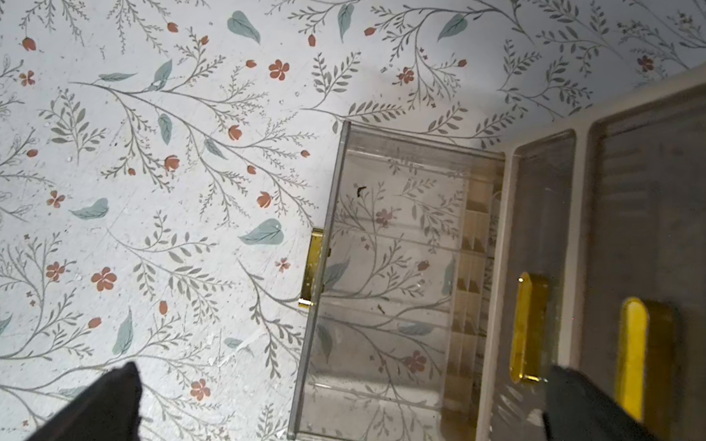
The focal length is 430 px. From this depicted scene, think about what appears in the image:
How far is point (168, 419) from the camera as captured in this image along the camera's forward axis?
332mm

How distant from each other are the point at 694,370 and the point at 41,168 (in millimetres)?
392

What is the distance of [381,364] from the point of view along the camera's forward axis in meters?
0.350

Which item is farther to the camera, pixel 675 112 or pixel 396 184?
pixel 396 184

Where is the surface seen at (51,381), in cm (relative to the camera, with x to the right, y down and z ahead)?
(-21.5, 10.4, 32.3)

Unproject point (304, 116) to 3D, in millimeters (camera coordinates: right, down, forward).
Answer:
(-40, -81, 341)

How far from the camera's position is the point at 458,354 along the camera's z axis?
0.351m

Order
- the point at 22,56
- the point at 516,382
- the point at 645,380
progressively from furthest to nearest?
the point at 22,56, the point at 516,382, the point at 645,380

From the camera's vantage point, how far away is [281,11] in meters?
0.338

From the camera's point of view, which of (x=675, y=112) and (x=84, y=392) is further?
(x=675, y=112)

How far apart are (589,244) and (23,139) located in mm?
383

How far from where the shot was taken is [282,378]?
13.43 inches

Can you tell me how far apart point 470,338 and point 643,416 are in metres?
0.203

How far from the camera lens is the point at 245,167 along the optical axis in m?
0.336

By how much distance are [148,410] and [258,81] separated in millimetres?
242

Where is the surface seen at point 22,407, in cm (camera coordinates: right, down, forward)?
(-23.3, 12.0, 32.1)

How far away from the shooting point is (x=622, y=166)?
7.00 inches

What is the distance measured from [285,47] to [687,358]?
1.010ft

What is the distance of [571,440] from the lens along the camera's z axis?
0.332 feet

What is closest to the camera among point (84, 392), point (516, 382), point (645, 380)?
point (84, 392)

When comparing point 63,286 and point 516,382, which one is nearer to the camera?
point 516,382

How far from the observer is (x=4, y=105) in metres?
0.316

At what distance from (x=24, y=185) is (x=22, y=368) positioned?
122 mm
